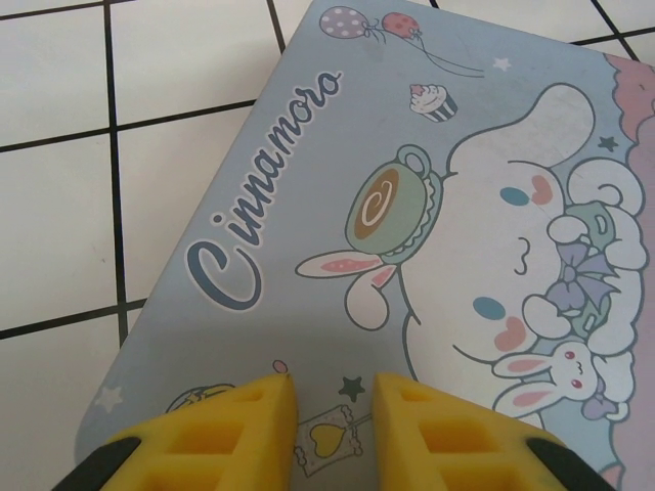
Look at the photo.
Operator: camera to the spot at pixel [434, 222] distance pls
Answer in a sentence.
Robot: The spot at pixel [434, 222] sits 11.1cm from the camera.
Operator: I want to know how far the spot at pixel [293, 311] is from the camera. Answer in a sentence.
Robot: The distance from the camera to the spot at pixel [293, 311] is 9.9cm.
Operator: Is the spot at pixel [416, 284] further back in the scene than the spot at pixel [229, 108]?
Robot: No.
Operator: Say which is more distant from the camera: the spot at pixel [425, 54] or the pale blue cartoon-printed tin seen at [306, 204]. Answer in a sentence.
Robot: Ranking the spot at pixel [425, 54] and the pale blue cartoon-printed tin seen at [306, 204] by depth, the farther comes out as the spot at pixel [425, 54].
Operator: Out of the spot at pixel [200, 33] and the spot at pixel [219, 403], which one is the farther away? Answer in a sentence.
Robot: Between the spot at pixel [200, 33] and the spot at pixel [219, 403], the greater distance from the camera belongs to the spot at pixel [200, 33].
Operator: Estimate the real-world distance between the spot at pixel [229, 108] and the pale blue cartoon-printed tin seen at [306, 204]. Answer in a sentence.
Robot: The estimated distance from the pale blue cartoon-printed tin seen at [306, 204] to the spot at pixel [229, 108] is 12.6cm.
